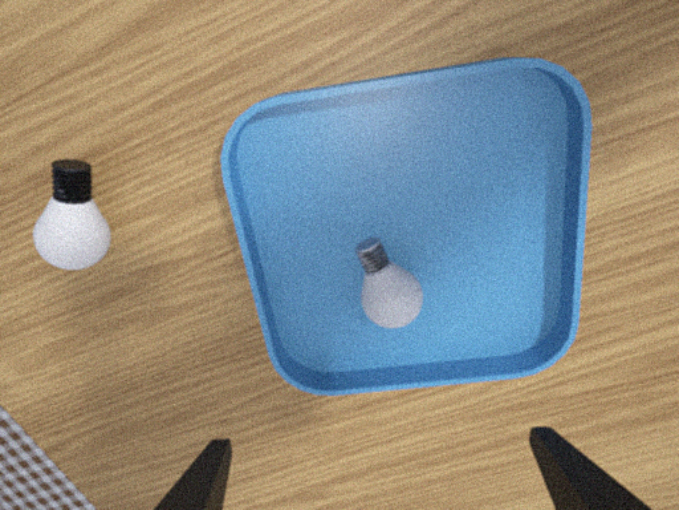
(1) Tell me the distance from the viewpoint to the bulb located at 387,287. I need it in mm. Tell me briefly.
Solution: Close to 222 mm.
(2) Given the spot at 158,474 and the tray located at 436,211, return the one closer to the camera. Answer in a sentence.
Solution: The closer one is the tray located at 436,211.
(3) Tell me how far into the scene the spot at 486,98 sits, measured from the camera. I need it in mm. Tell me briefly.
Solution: Approximately 211 mm.
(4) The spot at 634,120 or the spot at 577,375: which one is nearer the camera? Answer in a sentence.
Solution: The spot at 634,120 is closest.
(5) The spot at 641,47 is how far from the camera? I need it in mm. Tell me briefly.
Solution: Roughly 202 mm.
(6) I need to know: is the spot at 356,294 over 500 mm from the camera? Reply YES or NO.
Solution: NO
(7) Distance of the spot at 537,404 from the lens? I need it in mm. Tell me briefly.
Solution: About 286 mm.
